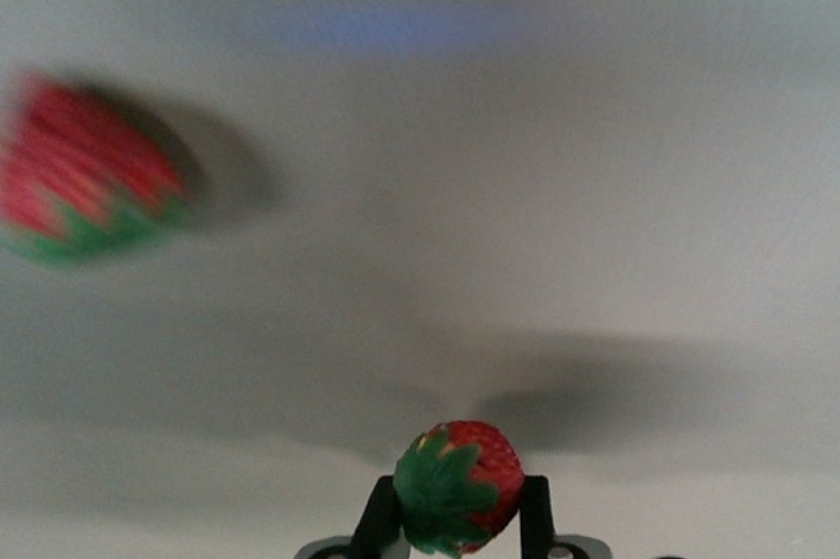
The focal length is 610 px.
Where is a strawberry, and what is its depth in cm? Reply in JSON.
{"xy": [458, 477], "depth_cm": 13.8}
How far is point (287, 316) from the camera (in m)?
0.158
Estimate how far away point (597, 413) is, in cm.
17.0
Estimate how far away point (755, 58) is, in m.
0.112
